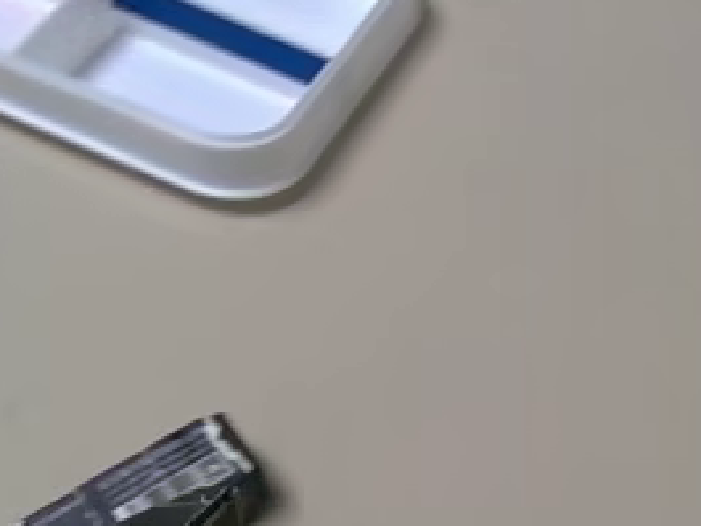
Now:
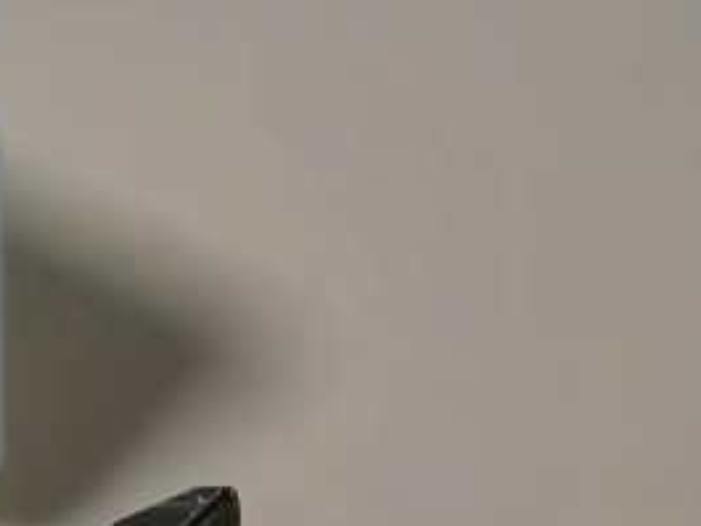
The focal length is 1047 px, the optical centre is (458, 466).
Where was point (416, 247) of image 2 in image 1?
[573, 199]
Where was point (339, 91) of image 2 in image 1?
[545, 23]
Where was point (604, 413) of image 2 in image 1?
out of view
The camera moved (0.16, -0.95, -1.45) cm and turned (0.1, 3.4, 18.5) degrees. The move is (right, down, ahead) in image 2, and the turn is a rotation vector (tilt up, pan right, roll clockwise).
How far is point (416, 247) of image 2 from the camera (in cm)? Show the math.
Same point in image 1: (573, 199)
Lens distortion: small
Without the rotation = (573, 199) rotated by (-0.1, -3.4, -18.5) degrees = (422, 189)
Parallax in y = 189 - 247 = -58 px
Pixels from centre = 189 - 466 = -277 px
Depth = (focal length * move down - pixels from centre * move ahead) / parallax = (1047 * (-0.95) - (-277) * (-1.45)) / (-58) = (-994.65 - 401.65) / (-58) = -1396.3 / (-58) = 24.1 cm
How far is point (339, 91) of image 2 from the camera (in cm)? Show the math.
Same point in image 1: (545, 23)
Lens distortion: small
Without the rotation = (545, 23) rotated by (-0.1, -3.4, -18.5) degrees = (339, 30)
Parallax in y = 30 - 91 = -61 px
Pixels from centre = 30 - 466 = -436 px
Depth = (focal length * move down - pixels from centre * move ahead) / parallax = (1047 * (-0.95) - (-436) * (-1.45)) / (-61) = (-994.65 - 632.2) / (-61) = -1626.85 / (-61) = 26.7 cm
